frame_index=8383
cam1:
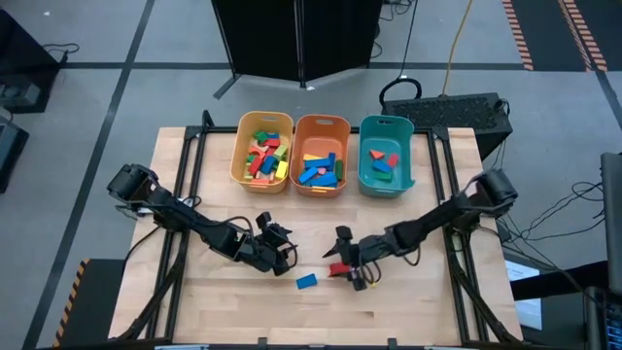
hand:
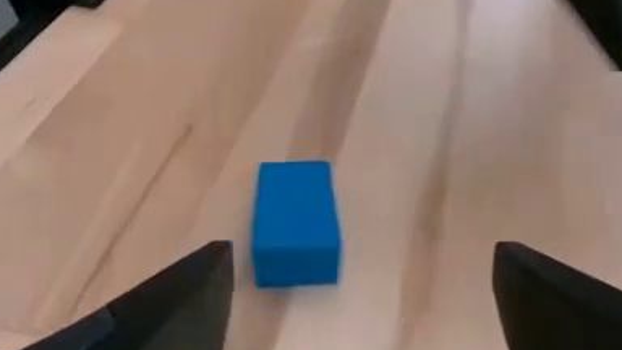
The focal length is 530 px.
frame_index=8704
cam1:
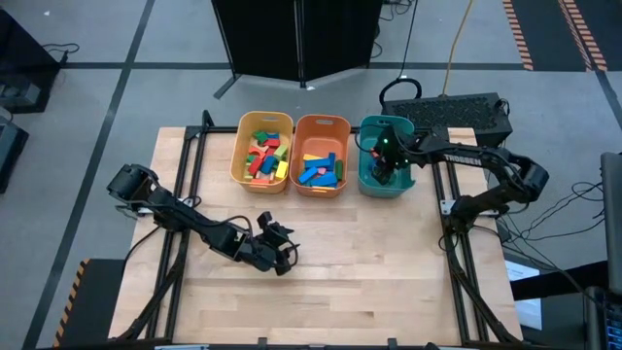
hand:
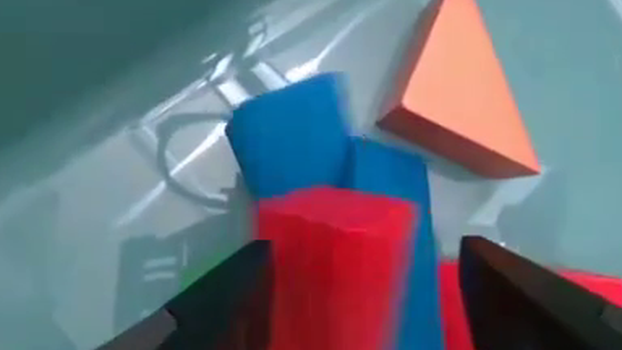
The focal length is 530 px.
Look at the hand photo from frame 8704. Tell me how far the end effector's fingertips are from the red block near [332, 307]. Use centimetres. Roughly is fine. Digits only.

2

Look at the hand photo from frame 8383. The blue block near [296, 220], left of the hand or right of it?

left

